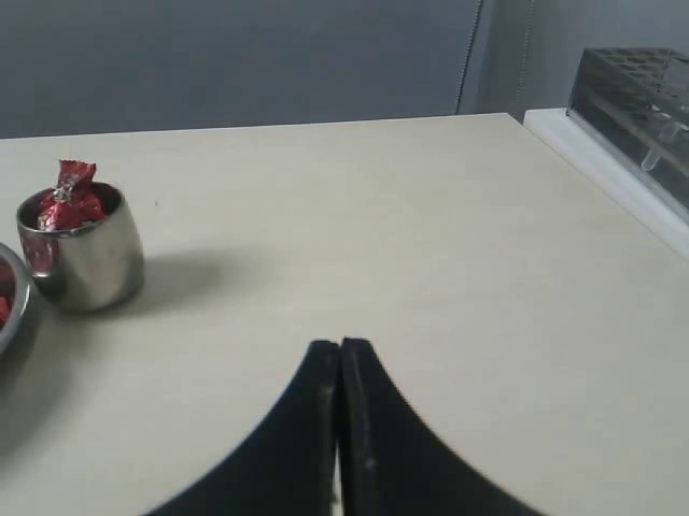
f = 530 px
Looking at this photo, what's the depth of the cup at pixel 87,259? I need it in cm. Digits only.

35.0

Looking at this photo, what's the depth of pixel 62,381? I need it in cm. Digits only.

33.2

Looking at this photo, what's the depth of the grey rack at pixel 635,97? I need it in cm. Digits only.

54.7

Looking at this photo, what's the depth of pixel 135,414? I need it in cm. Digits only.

31.4

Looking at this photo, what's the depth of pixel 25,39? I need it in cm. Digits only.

80.3

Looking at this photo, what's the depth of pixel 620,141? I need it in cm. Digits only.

57.0

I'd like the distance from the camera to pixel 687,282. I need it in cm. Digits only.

42.9

